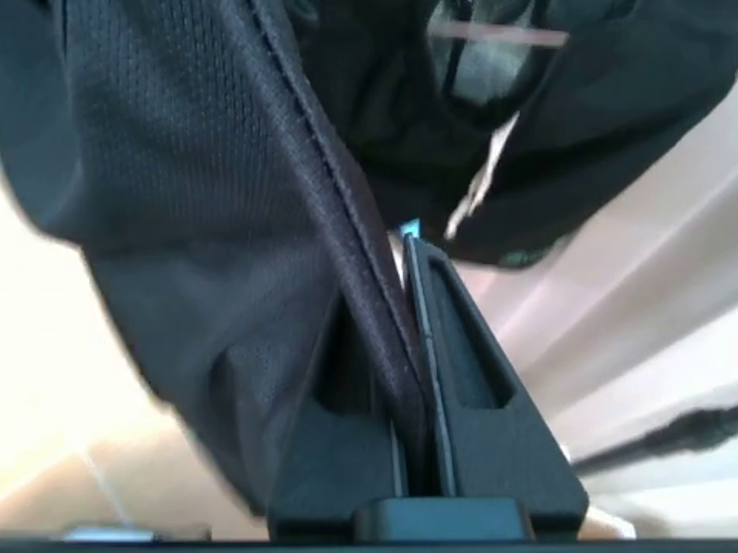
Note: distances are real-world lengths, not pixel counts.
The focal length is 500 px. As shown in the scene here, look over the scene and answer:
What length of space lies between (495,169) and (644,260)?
0.351m

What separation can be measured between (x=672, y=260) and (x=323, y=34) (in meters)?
0.560

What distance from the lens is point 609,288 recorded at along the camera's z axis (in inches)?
31.40

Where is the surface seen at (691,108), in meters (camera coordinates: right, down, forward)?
(0.274, -0.144, 0.426)

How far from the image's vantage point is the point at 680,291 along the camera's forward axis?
0.705m

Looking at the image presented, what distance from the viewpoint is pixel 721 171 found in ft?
1.833

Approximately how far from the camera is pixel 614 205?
0.699m

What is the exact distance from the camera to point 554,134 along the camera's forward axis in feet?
1.512

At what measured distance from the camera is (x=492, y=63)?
0.430 metres

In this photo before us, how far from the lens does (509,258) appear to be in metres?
0.645

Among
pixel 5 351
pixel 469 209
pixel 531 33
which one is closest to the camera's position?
pixel 531 33

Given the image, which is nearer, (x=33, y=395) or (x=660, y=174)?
(x=660, y=174)

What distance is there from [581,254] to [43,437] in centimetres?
110.5

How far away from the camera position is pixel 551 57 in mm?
420

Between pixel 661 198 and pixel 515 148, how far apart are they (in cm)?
28.5

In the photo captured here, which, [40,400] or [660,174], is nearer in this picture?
[660,174]

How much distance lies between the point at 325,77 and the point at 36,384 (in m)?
1.025

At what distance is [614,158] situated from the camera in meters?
0.482

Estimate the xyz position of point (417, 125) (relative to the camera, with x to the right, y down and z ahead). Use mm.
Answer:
(45, -141, 461)

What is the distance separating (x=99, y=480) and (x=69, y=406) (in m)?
0.177

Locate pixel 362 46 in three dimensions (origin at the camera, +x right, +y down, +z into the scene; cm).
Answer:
(-0.5, -18.2, 39.2)

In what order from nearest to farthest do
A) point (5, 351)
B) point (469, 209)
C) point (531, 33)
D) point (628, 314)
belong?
point (531, 33), point (469, 209), point (628, 314), point (5, 351)

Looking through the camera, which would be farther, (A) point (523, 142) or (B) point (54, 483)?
(B) point (54, 483)
